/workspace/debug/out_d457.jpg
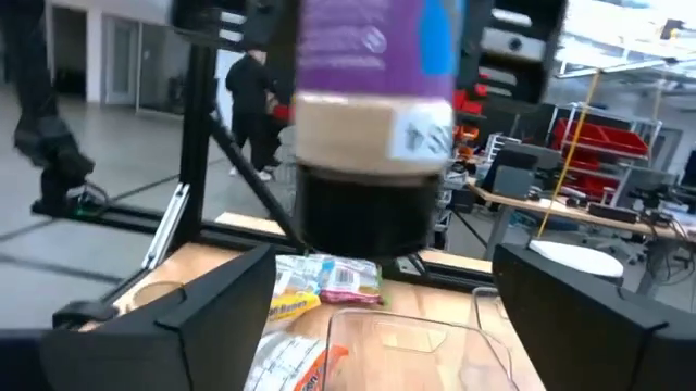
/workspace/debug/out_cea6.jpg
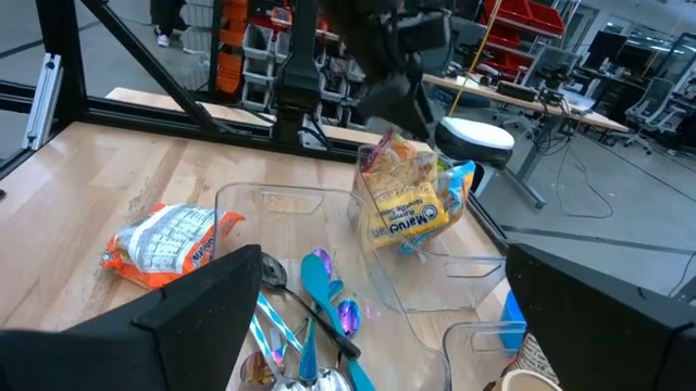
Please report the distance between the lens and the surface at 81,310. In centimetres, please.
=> 33
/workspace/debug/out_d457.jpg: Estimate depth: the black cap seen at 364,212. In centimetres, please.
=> 8
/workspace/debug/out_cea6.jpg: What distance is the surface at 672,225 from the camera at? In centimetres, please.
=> 315
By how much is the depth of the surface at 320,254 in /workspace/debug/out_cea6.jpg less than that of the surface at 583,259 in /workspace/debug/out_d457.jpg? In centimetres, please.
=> 139
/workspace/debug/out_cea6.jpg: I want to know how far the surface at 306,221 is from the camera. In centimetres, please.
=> 54
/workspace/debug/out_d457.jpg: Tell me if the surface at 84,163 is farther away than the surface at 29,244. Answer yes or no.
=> no
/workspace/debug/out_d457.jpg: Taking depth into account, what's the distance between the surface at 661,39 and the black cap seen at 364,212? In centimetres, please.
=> 574
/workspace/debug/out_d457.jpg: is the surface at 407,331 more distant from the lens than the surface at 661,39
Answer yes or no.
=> no
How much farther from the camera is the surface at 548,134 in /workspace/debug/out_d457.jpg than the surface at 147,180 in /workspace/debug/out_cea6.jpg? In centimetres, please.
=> 385
